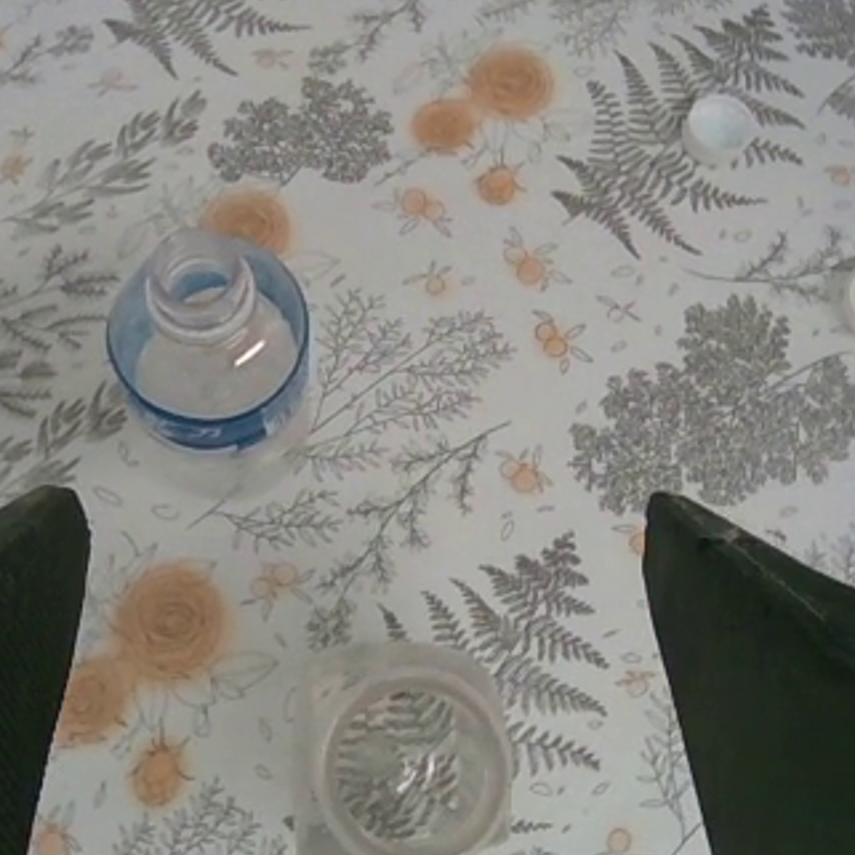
### Rotate this picture by 180°. Which side is the uncapped blue-labelled bottle near (x=209, y=355) on relative to the white cap near (x=720, y=123), left or right?
right

### If we keep only the pixel columns to the left of the white cap near (x=720, y=123)'s center, is the uncapped plain bottle near (x=403, y=763)'s center kept?
yes

### After applying np.flipud to the image, which would appear lower, the uncapped blue-labelled bottle near (x=209, y=355) or the uncapped plain bottle near (x=403, y=763)?
the uncapped blue-labelled bottle

### Does `assert z(the uncapped plain bottle near (x=403, y=763)) >= z(the white cap near (x=720, y=123))` pass, with z the distance along the camera's optical axis?
no

### With the camera turning rightward, would whatever is at the centre of the current view leave the shot earlier or later than the uncapped blue-labelled bottle near (x=209, y=355)?
later

